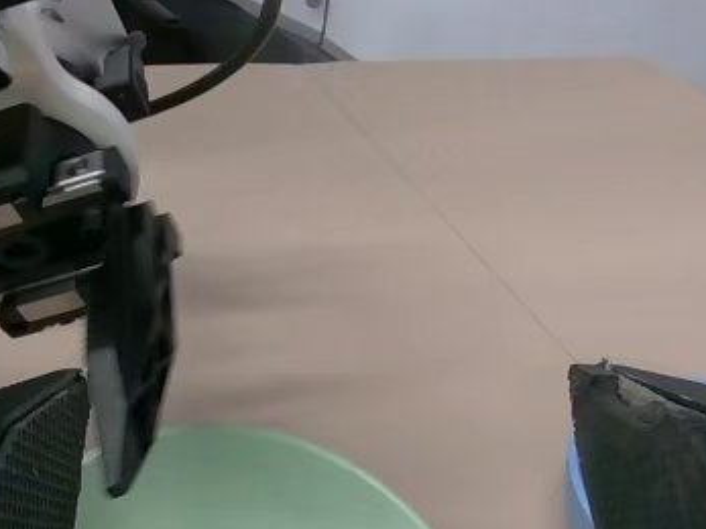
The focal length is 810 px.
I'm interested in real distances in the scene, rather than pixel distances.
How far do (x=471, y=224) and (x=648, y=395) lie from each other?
47.5cm

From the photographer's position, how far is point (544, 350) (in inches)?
17.69

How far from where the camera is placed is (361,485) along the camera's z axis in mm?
278

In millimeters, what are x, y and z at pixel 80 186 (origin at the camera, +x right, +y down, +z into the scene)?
(-66, -19, 189)

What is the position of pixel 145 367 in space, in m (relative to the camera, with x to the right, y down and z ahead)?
(-0.047, 0.024, 0.179)

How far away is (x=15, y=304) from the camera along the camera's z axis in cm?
20.7

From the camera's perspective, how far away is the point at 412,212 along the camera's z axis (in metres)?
0.561

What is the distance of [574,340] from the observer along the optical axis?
461 mm

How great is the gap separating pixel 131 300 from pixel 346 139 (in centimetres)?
48.0

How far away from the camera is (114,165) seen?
0.650ft

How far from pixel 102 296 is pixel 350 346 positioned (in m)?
0.250

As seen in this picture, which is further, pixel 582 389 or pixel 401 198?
pixel 401 198

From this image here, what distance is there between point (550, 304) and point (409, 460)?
0.571 ft

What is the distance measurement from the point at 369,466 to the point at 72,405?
0.269m

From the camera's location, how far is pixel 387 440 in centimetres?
36.5

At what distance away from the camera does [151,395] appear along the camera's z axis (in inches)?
7.20

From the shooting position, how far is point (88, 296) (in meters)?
0.186

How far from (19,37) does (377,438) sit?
244 mm

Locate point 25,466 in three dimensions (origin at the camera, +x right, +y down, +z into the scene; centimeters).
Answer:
(-3.2, 2.0, 7.5)
